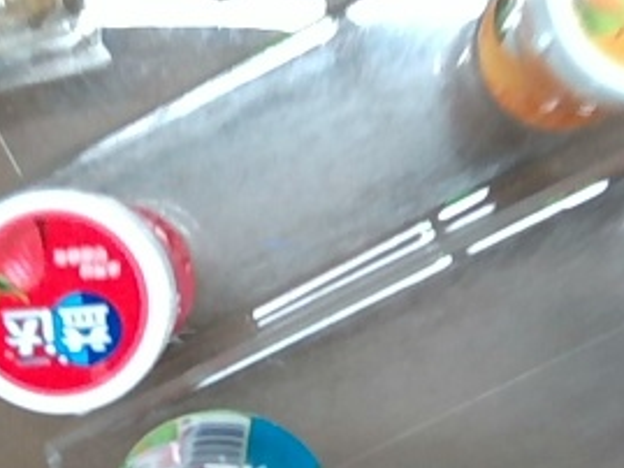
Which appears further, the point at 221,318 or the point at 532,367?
the point at 221,318

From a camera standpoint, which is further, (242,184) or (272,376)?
(242,184)

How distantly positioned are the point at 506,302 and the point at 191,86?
0.192m

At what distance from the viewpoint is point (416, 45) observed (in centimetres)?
38.2

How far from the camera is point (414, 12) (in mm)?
382

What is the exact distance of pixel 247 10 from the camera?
38.1 cm

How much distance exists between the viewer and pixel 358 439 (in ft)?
0.781

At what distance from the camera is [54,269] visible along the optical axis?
0.212m

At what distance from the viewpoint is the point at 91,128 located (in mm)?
381

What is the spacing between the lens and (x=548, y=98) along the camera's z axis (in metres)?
0.265

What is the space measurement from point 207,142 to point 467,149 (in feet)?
0.354

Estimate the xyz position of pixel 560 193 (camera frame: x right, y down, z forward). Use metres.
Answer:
(0.064, -0.010, 0.240)

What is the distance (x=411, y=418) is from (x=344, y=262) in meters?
0.150

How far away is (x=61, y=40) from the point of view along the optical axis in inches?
13.57

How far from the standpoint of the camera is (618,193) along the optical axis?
0.784 ft

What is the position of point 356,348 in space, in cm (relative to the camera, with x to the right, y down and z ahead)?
(1.2, 3.1, 23.9)

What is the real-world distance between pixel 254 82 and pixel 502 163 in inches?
4.26

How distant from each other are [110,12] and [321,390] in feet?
0.696

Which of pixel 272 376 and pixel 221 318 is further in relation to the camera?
pixel 221 318

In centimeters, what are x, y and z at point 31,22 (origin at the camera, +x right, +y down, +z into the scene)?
(-10.1, -7.6, 33.0)

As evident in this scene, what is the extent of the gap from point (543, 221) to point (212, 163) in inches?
6.97
